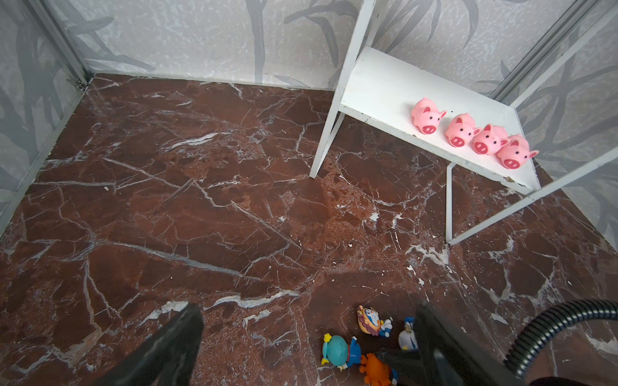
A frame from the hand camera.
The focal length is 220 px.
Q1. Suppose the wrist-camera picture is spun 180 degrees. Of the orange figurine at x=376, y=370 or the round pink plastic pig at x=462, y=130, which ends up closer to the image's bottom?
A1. the round pink plastic pig

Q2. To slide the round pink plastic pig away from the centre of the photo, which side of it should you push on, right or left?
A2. left

